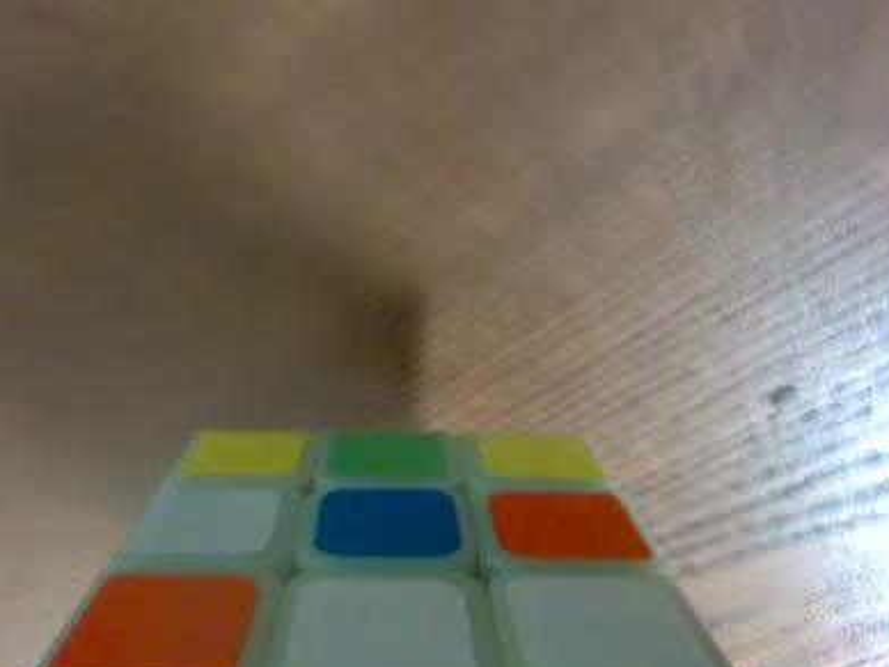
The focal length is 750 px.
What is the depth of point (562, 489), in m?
0.091
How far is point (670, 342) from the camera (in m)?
0.128
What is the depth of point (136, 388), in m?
0.148
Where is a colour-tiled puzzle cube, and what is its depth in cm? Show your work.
Pixel: (381, 640)
Opposite edges: (65, 628), (702, 628)
Span in pixels = 702 - 65 = 637 px
Actual span ≈ 5.8 cm
Depth = focal length * actual span / span in pixels = 750 * 5.8 / 637 = 6.8 cm
